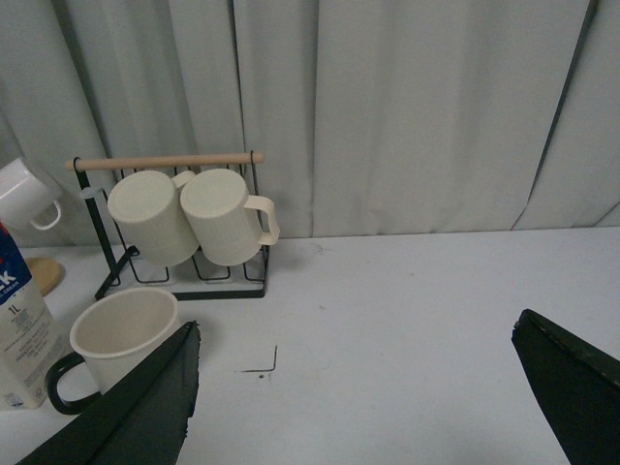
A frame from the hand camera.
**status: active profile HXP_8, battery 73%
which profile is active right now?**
HXP_8

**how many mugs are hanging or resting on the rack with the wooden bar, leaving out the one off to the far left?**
there are two mugs on the rack.

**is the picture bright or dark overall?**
fairly bright, with soft light

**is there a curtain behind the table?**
yes, there is

**What is the full left/right, up/down, forward/back move of the jaws toward the cup near (117, 339)?**
210 mm left, 223 mm down, 216 mm forward

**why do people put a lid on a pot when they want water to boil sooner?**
the lid keeps heat and steam in, so the water warms up faster.

